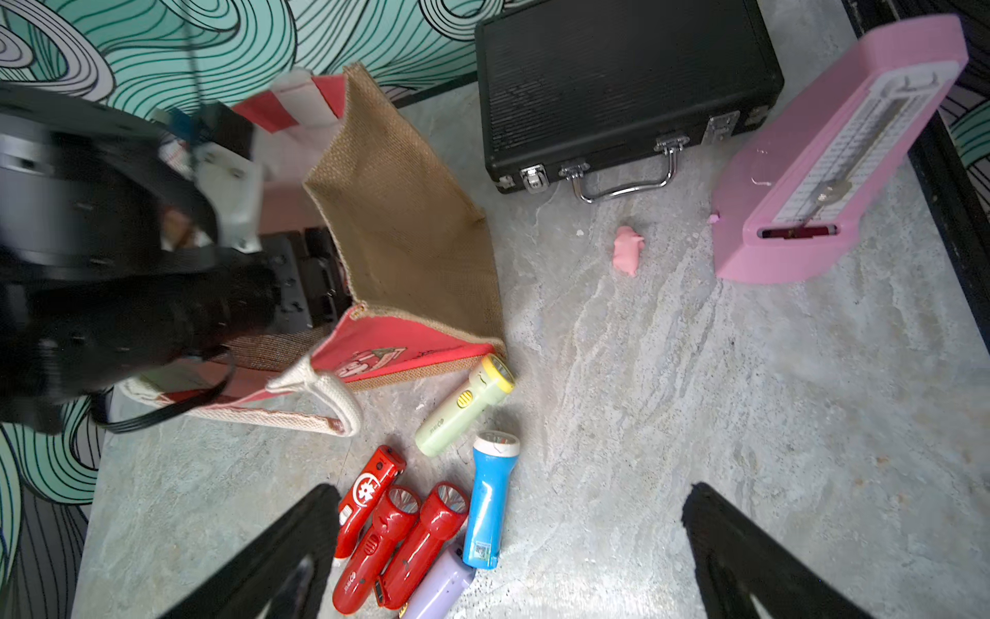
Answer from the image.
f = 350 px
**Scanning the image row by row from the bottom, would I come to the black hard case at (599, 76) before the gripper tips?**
no

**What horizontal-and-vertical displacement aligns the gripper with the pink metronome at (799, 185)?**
21.5 centimetres right / 4.8 centimetres up

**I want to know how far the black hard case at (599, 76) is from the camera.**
38.1 centimetres

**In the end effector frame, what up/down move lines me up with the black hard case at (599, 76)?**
12.8 centimetres up

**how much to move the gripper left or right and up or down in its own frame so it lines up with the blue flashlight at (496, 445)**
0.8 centimetres left / 18.0 centimetres down

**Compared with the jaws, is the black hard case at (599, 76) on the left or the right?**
right

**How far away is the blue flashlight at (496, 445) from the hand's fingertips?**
25.9 centimetres

